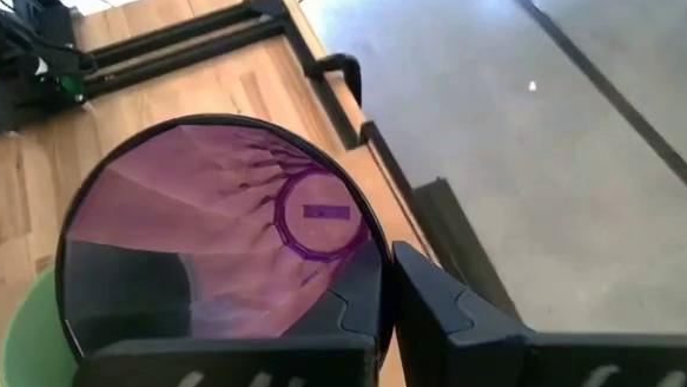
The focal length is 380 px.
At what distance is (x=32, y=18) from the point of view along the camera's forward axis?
1.915 ft

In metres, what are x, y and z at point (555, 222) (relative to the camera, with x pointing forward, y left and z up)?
(1.336, -0.759, -0.103)

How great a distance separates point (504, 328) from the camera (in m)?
0.06

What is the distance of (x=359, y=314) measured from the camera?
65mm

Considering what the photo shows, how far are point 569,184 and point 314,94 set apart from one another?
1226 millimetres

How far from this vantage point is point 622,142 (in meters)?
1.46

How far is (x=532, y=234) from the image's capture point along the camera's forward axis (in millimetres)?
1320

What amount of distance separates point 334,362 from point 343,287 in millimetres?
41

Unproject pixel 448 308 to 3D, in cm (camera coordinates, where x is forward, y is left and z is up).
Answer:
(6.7, -1.9, -2.0)

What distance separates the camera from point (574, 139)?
1.48 meters

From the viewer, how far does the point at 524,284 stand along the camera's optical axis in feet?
4.09

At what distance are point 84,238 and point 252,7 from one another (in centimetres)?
58.5

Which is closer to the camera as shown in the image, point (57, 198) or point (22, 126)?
point (57, 198)

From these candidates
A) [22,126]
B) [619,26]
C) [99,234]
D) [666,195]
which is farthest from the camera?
[619,26]

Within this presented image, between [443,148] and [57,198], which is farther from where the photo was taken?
[443,148]

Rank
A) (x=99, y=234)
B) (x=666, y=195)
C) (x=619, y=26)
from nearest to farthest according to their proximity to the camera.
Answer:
(x=99, y=234) → (x=666, y=195) → (x=619, y=26)

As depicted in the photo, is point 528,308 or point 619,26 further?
point 619,26

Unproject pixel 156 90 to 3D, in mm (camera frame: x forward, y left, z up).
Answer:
(572, 278, 153)

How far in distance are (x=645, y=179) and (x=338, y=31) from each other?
4.614 ft

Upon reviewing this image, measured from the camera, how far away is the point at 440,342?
62 millimetres

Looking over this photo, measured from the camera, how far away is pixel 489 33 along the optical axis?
1.73 m

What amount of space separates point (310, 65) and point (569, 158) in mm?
1280

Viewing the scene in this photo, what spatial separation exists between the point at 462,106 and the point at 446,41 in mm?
368
